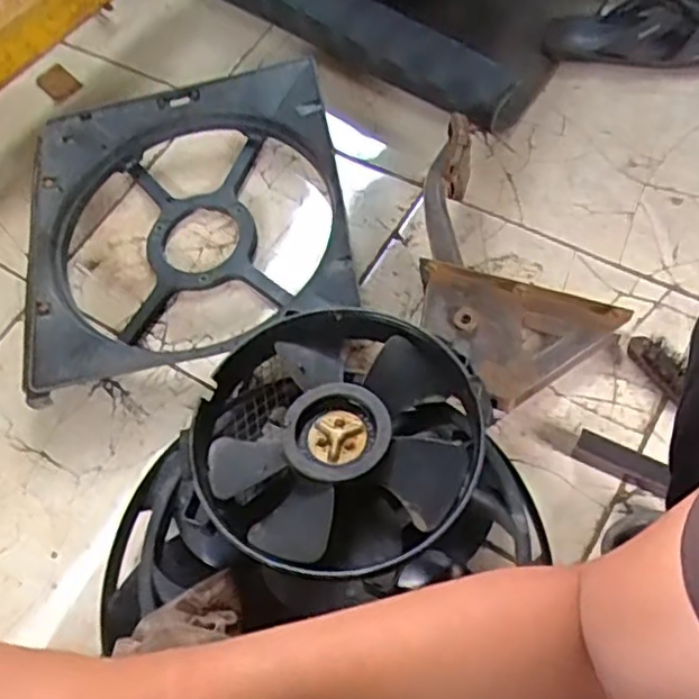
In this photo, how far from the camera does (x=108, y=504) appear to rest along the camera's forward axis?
0.865m

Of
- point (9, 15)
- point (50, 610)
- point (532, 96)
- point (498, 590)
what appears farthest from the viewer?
point (9, 15)

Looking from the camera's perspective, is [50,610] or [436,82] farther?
[436,82]

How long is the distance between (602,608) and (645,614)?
2.3 centimetres

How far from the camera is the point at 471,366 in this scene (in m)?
0.774

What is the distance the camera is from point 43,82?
1149 mm

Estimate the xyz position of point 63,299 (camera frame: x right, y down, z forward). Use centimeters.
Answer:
(-36.8, -6.4, 93.0)

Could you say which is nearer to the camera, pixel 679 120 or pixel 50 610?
pixel 50 610

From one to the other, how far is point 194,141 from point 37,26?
0.276 meters

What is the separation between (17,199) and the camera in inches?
41.94

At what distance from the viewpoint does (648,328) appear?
2.835ft

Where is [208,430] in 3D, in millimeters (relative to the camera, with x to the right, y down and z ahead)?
(-159, 92, 815)

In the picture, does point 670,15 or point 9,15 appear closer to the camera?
point 670,15

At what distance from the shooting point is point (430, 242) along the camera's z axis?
93.5 centimetres

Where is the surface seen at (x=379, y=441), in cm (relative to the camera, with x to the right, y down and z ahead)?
(3.0, 9.3, 73.3)

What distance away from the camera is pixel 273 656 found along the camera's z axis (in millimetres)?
363

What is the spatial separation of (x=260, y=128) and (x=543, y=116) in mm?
398

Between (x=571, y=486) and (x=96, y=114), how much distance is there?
81.4 centimetres

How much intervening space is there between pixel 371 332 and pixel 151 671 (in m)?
0.526

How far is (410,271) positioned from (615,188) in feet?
0.938

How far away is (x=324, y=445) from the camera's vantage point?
75.2 cm

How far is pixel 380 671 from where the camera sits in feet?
1.187

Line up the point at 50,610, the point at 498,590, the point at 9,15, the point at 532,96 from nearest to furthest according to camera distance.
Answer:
the point at 498,590, the point at 50,610, the point at 532,96, the point at 9,15
